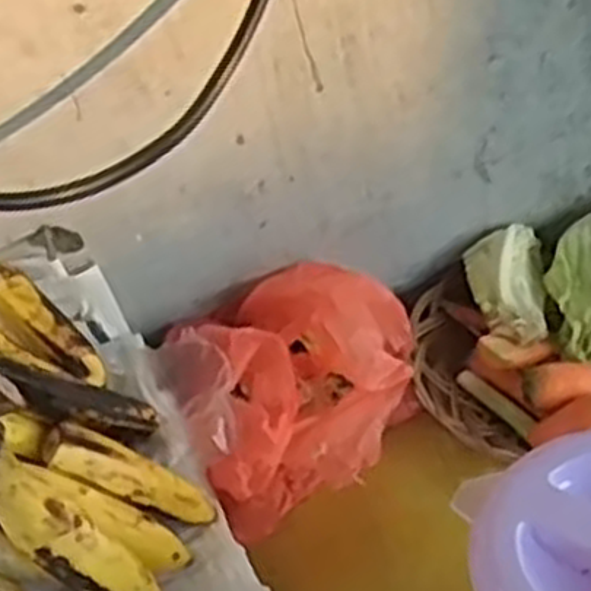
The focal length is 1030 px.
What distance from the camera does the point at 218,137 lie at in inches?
26.62

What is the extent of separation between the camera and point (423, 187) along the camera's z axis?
0.747 meters

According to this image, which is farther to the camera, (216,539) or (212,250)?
(212,250)

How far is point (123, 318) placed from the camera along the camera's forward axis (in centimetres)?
73.1

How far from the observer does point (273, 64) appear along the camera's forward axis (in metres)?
0.649

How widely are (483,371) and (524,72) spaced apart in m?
0.209

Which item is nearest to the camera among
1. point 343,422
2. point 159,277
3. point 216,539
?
point 216,539

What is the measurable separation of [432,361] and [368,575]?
17.2 centimetres

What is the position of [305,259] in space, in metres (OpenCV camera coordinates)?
(0.009, -0.025, 0.760)

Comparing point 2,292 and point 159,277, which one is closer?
point 2,292

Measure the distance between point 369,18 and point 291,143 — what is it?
3.84 inches

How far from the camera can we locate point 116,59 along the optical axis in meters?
0.624

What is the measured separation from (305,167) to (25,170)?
176 millimetres

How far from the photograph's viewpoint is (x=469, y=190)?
0.759m

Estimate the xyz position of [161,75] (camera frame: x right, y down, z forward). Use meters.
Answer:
(-0.076, -0.126, 0.637)

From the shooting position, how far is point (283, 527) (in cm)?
71.2

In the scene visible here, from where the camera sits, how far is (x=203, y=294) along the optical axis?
0.758 m

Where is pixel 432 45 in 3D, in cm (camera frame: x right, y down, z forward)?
(8.7, -15.4, 66.5)

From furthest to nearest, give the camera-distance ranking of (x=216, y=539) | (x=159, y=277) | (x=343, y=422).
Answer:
(x=159, y=277), (x=343, y=422), (x=216, y=539)

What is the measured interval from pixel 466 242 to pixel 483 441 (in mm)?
165

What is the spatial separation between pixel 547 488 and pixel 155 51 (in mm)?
343

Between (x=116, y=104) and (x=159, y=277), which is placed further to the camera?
(x=159, y=277)

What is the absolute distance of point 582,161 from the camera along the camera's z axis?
76.9 cm
